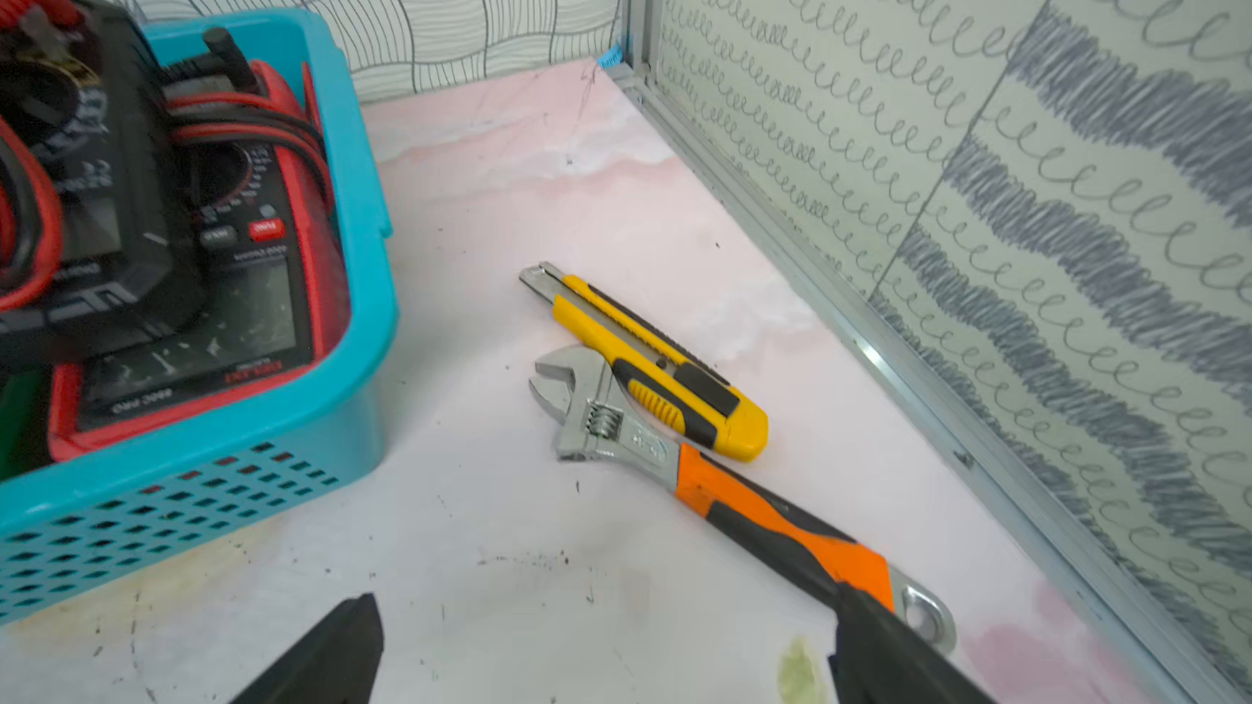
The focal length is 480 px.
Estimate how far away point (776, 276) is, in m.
0.30
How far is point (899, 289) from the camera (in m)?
0.33
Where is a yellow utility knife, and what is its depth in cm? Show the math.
Location: (678, 388)
Edge pixels: (521, 271), (760, 451)
Apparent size = sqrt((760 - 521)^2 + (451 - 271)^2) = 299 px
Physical size: about 16.0 cm
Distance = focal length * physical size / apparent size = 480 * 16.0 / 299 = 25.7 cm
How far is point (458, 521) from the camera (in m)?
0.22
